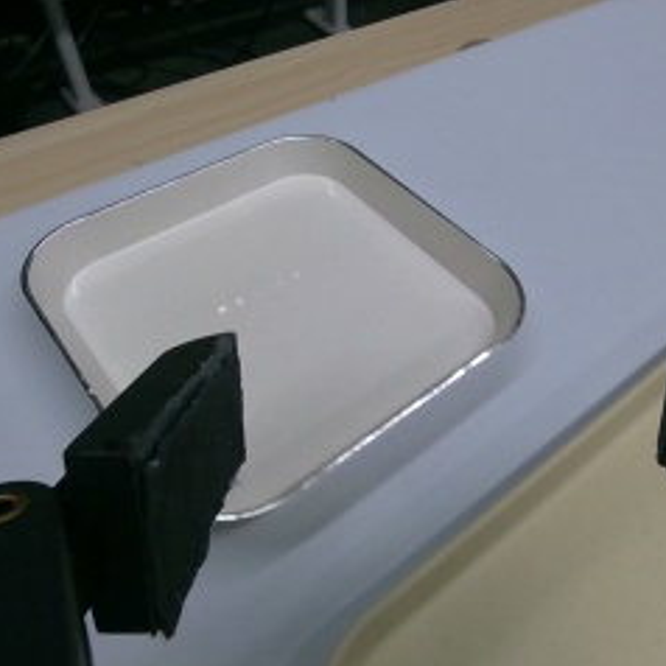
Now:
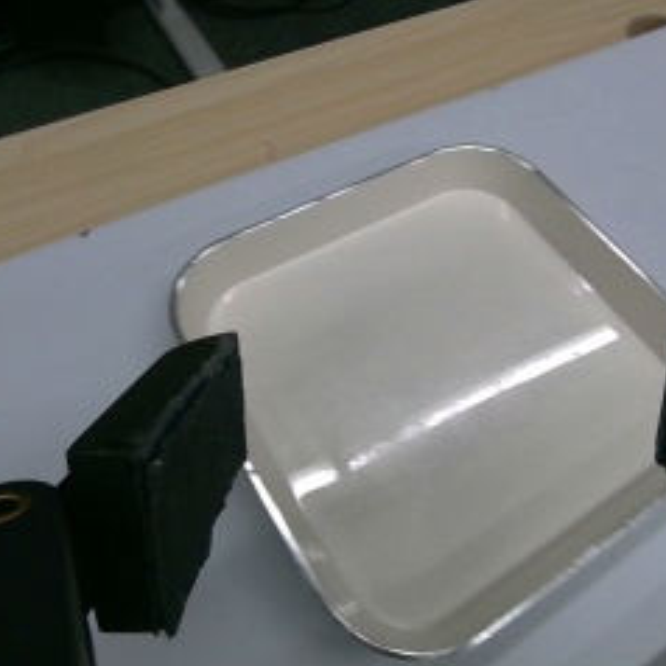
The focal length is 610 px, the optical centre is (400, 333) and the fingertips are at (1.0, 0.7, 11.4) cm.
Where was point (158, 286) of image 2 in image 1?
[15, 273]
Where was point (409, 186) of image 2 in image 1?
[248, 171]
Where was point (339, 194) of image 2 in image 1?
[182, 180]
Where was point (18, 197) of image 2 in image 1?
out of view
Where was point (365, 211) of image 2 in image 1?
[207, 195]
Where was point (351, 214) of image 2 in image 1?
[194, 198]
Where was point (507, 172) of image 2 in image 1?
[334, 155]
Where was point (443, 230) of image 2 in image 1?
[281, 207]
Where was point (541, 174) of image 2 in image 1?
[359, 152]
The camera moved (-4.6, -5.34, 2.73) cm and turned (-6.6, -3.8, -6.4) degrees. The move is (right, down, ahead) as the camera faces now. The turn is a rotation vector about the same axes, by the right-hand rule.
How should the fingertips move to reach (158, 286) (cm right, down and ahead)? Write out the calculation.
Match in image 1: (15, 273)
Lens distortion: small
Without the rotation = (15, 273) rotated by (6.6, 3.8, 6.4) degrees = (74, 165)
Parallax in y = 165 - 286 = -121 px
Pixels from centre = 165 - 333 = -168 px
Depth = (focal length * move down - pixels from centre * move ahead) / parallax = (610 * (-5.34) - (-168) * 2.73) / (-121) = (-3257.4 - (-458.64)) / (-121) = -2798.76 / (-121) = 23.1 cm
Right of the camera = (x - centre x) * depth / focal length = (158 - 400) * 23.1 / 610 = -9.2 cm
Down from the camera = (y - centre y) * depth / focal length = (286 - 333) * 23.1 / 610 = -1.8 cm
From the fingertips = (right, down, depth) - fingertips = (-9.2, -1.8, 23.1) - (1.0, 0.7, 11.4) = (-10.2, -2.5, 11.7) cm
Between the fingers? no
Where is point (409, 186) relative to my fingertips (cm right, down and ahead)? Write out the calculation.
Match in image 1: (248, 171)
Lens distortion: small
Without the rotation = (248, 171) rotated by (6.6, 3.8, 6.4) degrees = (309, 82)
Parallax in y = 82 - 186 = -104 px
Pixels from centre = 82 - 333 = -251 px
Depth = (focal length * move down - pixels from centre * move ahead) / parallax = (610 * (-5.34) - (-251) * 2.73) / (-104) = (-3257.4 - (-685.23)) / (-104) = -2572.17 / (-104) = 24.7 cm
Right of the camera = (x - centre x) * depth / focal length = (409 - 400) * 24.7 / 610 = 0.4 cm
Down from the camera = (y - centre y) * depth / focal length = (186 - 333) * 24.7 / 610 = -6.0 cm
From the fingertips = (right, down, depth) - fingertips = (0.4, -6.0, 24.7) - (1.0, 0.7, 11.4) = (-0.6, -6.7, 13.3) cm
Between the fingers? no
